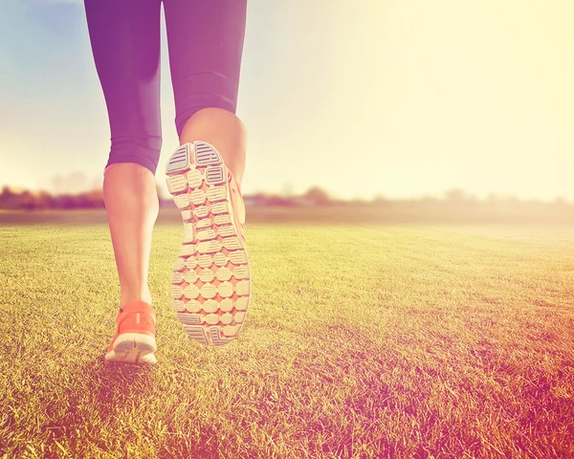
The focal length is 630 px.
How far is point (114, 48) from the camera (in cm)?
89.8
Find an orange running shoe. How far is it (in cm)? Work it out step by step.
Pixel: (209, 245)
Edge pixels: (200, 142), (217, 344)
Apparent span = √((217 − 200)² + (344 − 142)²) = 203 px
Physical span ≈ 26.0 cm
Depth = focal length × physical span / apparent span = 630 × 26.0 / 203 = 80.7 cm
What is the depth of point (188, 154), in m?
0.79
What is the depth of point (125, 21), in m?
0.88
